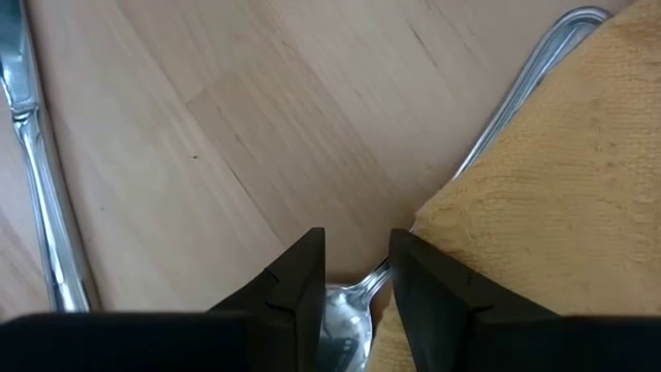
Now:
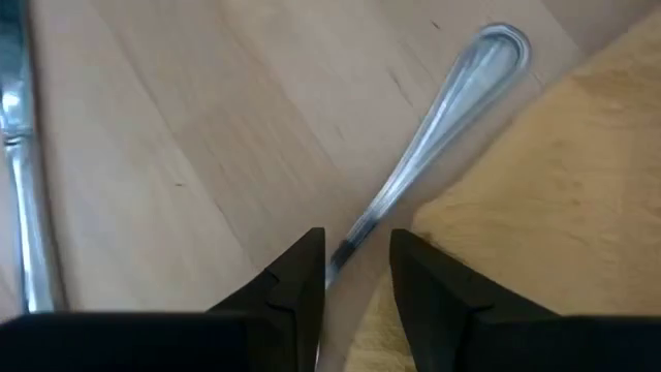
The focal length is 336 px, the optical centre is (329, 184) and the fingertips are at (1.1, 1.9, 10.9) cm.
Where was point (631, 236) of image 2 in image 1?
out of view
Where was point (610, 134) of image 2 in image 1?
[652, 89]
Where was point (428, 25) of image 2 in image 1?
out of view
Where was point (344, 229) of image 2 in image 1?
[371, 203]
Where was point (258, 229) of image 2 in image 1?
[281, 201]
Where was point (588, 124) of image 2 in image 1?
[628, 79]
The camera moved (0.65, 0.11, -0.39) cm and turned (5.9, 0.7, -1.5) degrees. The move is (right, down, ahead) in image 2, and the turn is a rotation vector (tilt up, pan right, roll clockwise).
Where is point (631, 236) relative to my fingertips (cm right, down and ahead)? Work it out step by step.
Same point in image 1: out of view, so can't triangulate
Depth ≈ 9.0 cm
Right of the camera = (x - centre x) * depth / focal length = (631 - 329) * 9.0 / 336 = 8.1 cm
Down from the camera = (y - centre y) * depth / focal length = (236 - 184) * 9.0 / 336 = 1.4 cm
From the fingertips = (right, down, depth) - fingertips = (8.1, 1.4, 9.0) - (1.1, 1.9, 10.9) = (7.0, -0.5, -1.9) cm
Between the fingers? no
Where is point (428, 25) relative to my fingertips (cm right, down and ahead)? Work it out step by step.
Same point in image 1: out of view, so can't triangulate
Depth ≈ 12.1 cm
Right of the camera = (x - centre x) * depth / focal length = (428 - 329) * 12.1 / 336 = 3.6 cm
Down from the camera = (y - centre y) * depth / focal length = (25 - 184) * 12.1 / 336 = -5.7 cm
From the fingertips = (right, down, depth) - fingertips = (3.6, -5.7, 12.1) - (1.1, 1.9, 10.9) = (2.5, -7.6, 1.2) cm
Between the fingers? no
